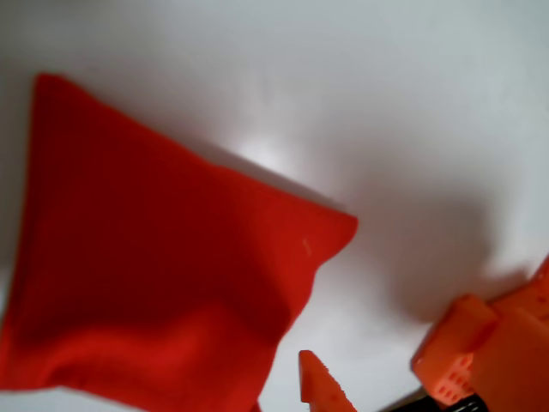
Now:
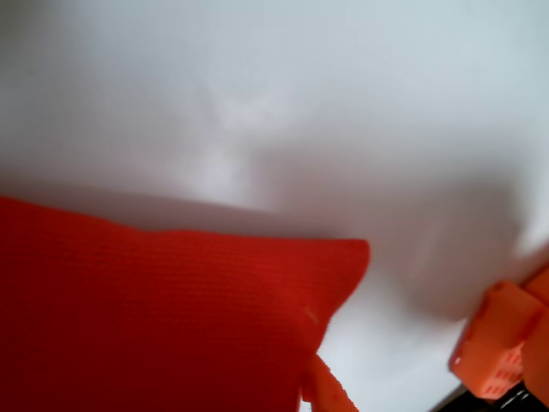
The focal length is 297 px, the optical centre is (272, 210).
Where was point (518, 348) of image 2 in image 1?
[471, 355]
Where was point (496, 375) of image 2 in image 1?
[449, 377]
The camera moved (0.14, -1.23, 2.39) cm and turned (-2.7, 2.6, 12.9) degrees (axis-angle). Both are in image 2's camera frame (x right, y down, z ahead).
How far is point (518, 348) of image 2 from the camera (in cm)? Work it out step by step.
In image 1: (471, 355)
Lens distortion: small
With the camera's turn undone = (471, 355) rotated by (2.7, -2.6, -12.9) degrees = (473, 290)
Disparity in y = 290 − 348 = -58 px
Pixels from centre = 290 − 210 = 80 px
Depth = (focal length × move down − pixels from centre × move ahead) / disparity = (297 × (-1.23) − 80 × 2.39) / (-58) = (-365.31 − 191.2) / (-58) = -556.51 / (-58) = 9.6 cm
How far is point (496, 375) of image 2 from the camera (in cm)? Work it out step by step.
In image 1: (449, 377)
Lens distortion: small
With the camera's turn undone = (449, 377) rotated by (2.7, -2.6, -12.9) degrees = (457, 315)
Disparity in y = 315 − 375 = -60 px
Pixels from centre = 315 − 210 = 105 px
Depth = (focal length × move down − pixels from centre × move ahead) / disparity = (297 × (-1.23) − 105 × 2.39) / (-60) = (-365.31 − 250.95) / (-60) = -616.26 / (-60) = 10.3 cm
